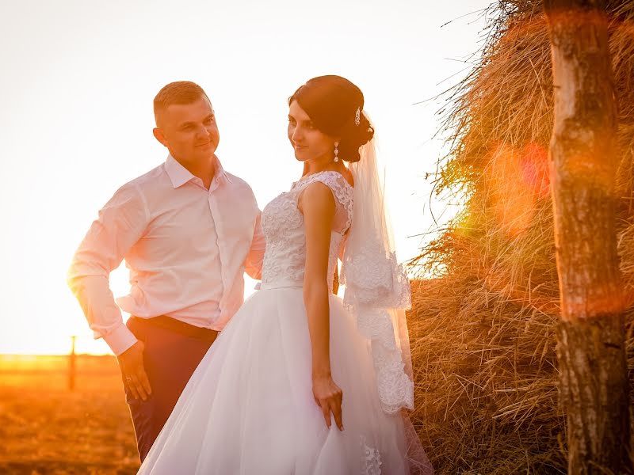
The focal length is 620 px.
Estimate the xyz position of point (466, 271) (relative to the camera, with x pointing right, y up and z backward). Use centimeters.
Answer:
(95, -22, -395)

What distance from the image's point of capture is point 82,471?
9297 millimetres

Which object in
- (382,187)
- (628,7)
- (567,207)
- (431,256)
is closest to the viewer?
(567,207)

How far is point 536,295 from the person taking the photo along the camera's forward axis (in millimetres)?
3299

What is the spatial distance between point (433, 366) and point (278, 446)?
4.48 ft

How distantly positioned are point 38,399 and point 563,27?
1933 cm

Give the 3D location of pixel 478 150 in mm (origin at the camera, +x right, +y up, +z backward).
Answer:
(1046, 563, -4004)

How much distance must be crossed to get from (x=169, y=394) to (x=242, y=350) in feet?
3.62

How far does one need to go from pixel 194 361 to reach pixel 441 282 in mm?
1758

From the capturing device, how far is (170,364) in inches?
161

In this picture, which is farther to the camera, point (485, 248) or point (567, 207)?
point (485, 248)

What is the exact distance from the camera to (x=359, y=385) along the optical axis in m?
3.31

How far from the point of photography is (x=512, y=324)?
341 centimetres

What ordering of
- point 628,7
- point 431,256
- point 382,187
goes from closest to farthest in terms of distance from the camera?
point 628,7
point 382,187
point 431,256

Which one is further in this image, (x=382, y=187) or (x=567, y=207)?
(x=382, y=187)

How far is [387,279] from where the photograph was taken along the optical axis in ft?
11.1

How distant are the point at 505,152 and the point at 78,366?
19.1 metres

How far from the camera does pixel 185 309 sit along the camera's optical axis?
414 cm

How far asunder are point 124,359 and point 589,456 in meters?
2.79

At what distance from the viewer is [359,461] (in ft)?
9.80

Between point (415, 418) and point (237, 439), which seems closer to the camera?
point (237, 439)

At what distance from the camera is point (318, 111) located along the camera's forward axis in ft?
11.2

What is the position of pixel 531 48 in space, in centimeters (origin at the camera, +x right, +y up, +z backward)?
(125, 110, -359)
